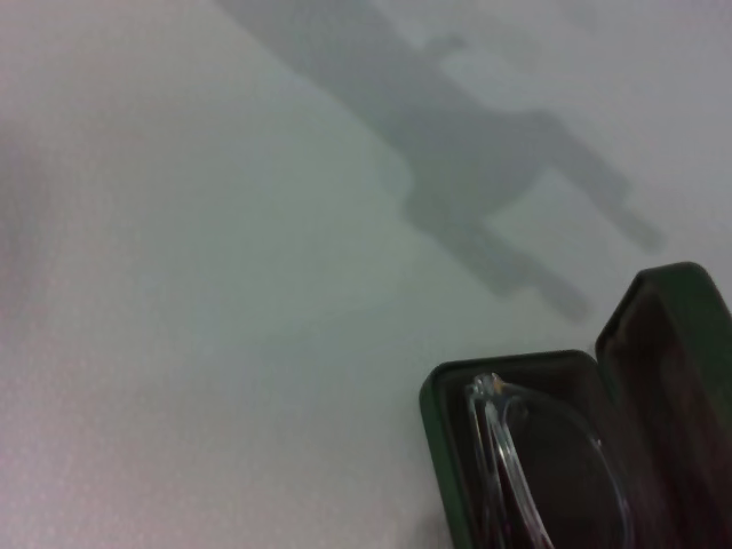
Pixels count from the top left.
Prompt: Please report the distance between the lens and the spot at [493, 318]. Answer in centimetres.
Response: 26.6

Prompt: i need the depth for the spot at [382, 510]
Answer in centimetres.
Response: 21.8

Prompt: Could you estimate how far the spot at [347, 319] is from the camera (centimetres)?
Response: 25.0

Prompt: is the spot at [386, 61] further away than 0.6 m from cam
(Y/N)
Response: N

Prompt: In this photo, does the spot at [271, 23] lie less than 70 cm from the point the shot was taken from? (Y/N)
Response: Y

